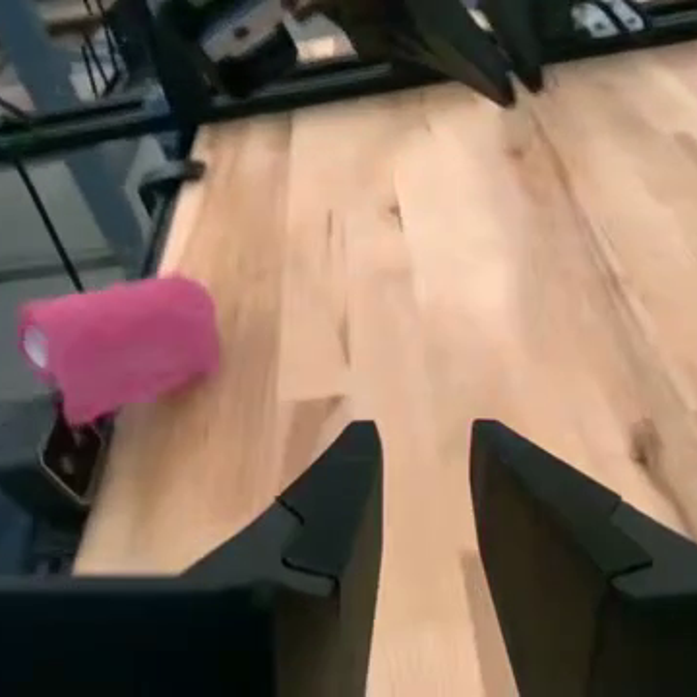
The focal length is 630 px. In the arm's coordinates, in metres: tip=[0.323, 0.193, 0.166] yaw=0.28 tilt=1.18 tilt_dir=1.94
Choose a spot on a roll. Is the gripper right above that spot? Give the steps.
Roll: at (119, 343)
Going straight down, the gripper lands: below the picture
Gap right in the picture ~ -0.168 m
Gap up in the picture ~ 0.170 m
Picture right, in the arm's axes = (cos(yaw), sin(yaw)) = (cos(0.28), sin(0.28)) = (0.961, 0.276)
Picture up, in the arm's axes = (-sin(yaw), cos(yaw)) = (-0.276, 0.961)
Move = gap right * picture right + gap up * picture up = -0.168 * (0.961, 0.276) + 0.170 * (-0.276, 0.961) = (-0.208, 0.117) m
Goal = tip + move = (0.323, 0.193) + (-0.208, 0.117) = (0.115, 0.310) m
Length of the move = sqrt((-0.208)**2 + 0.117**2) = 0.239 m
Lined up (within 0.02 m)? 0.239 >= 0.02, so no
